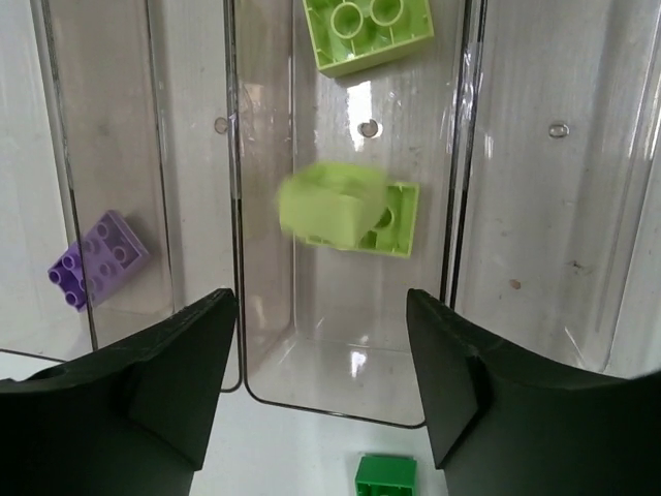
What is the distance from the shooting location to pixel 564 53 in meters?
0.163

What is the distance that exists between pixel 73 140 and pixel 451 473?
259 millimetres

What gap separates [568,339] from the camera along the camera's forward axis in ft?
0.620

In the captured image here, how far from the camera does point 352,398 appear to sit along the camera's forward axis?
22.8cm

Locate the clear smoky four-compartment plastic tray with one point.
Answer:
(516, 155)

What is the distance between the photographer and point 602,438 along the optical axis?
0.154ft

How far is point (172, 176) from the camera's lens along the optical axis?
22.4 cm

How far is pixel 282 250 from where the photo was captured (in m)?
0.217

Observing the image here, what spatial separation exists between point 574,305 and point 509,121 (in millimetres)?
89

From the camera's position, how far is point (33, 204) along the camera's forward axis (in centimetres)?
25.5

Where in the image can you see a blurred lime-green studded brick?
(328,202)

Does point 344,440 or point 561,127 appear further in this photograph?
point 344,440

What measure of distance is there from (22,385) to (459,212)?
0.558ft

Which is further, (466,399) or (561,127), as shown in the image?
(561,127)

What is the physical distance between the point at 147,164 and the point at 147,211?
0.027 m

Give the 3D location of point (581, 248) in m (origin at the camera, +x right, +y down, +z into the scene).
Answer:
(0.111, -0.002, 0.178)

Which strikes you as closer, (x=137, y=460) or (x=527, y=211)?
(x=137, y=460)

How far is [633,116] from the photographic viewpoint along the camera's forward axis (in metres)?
0.162

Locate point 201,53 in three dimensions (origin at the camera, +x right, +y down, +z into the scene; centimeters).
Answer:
(-6.7, -10.1, 20.3)
